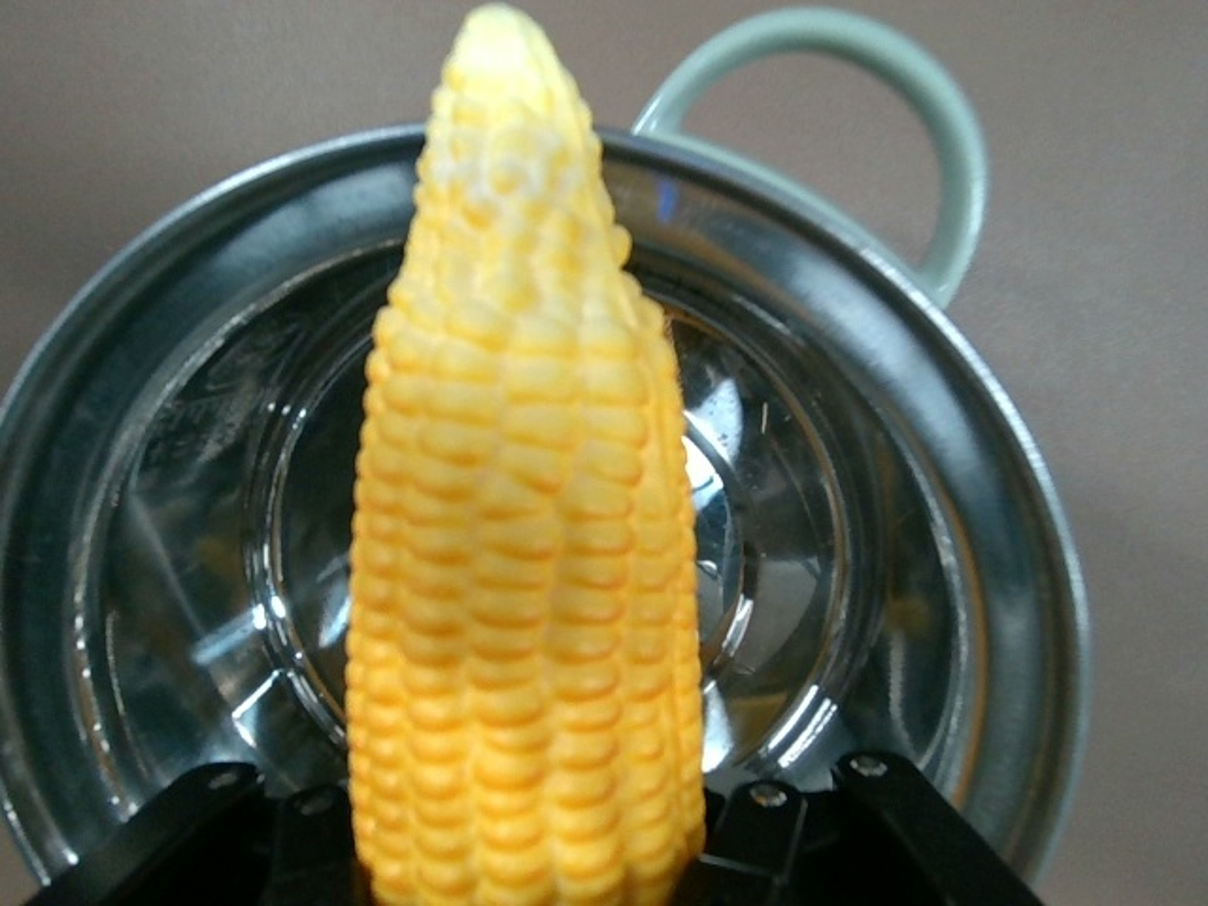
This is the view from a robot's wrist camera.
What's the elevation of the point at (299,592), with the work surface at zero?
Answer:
8.5cm
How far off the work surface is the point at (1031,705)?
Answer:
13.3cm
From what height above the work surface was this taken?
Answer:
27.4cm
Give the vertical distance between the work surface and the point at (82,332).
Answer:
14.4cm
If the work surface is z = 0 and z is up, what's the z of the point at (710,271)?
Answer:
13.6cm
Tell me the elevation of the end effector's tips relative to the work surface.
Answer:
12.8cm
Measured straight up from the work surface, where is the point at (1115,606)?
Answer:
0.0cm
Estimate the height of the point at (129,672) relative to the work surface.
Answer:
12.9cm
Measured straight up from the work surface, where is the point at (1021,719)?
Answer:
13.3cm
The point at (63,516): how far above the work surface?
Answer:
13.9cm
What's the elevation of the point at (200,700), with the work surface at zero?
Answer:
11.8cm
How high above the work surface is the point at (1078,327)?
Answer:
0.0cm
